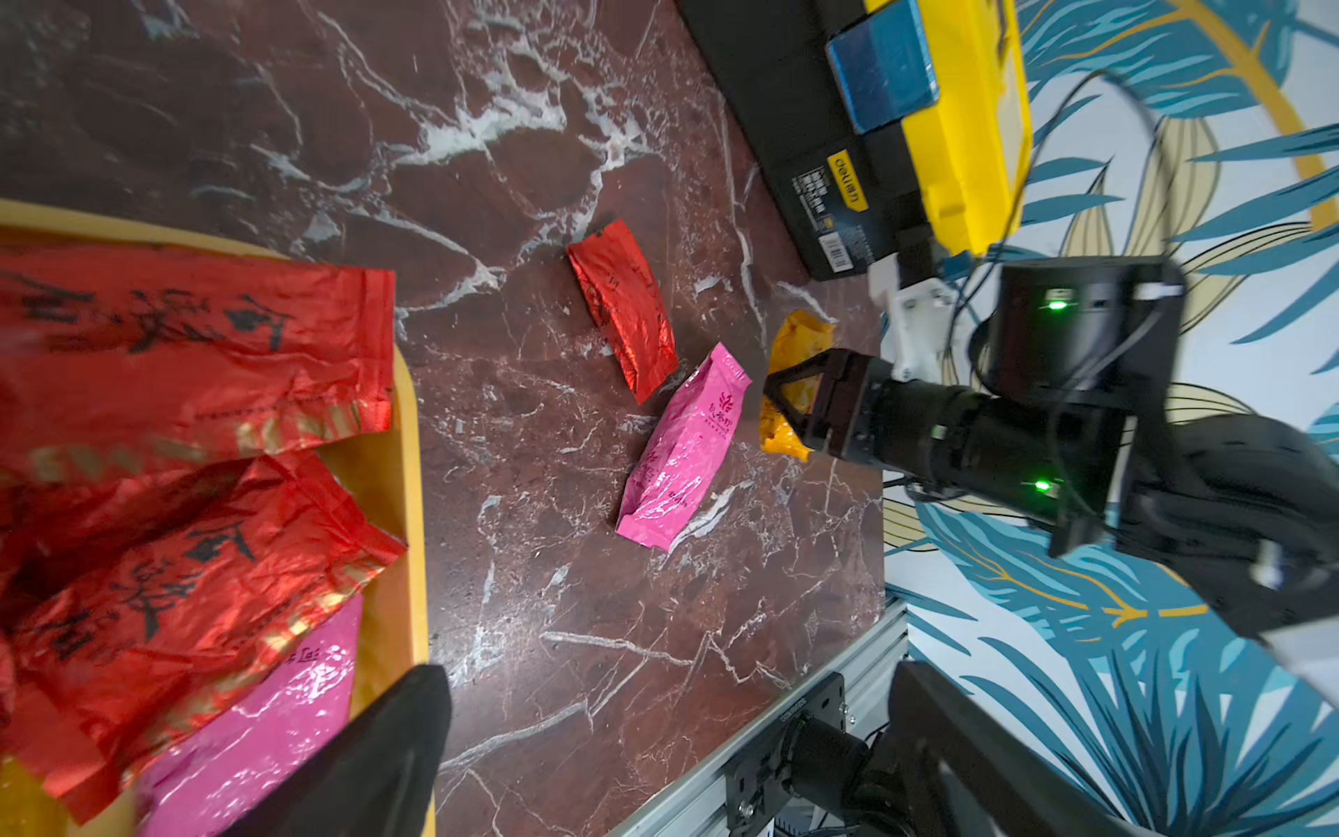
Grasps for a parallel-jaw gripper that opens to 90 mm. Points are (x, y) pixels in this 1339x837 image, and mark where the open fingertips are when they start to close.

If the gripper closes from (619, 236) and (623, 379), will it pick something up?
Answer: No

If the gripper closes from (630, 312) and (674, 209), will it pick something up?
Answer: No

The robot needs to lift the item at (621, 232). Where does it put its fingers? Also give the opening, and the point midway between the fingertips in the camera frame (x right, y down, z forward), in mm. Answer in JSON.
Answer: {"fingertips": [[569, 332], [656, 269]], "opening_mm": 89, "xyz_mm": [-34, -74, 313]}

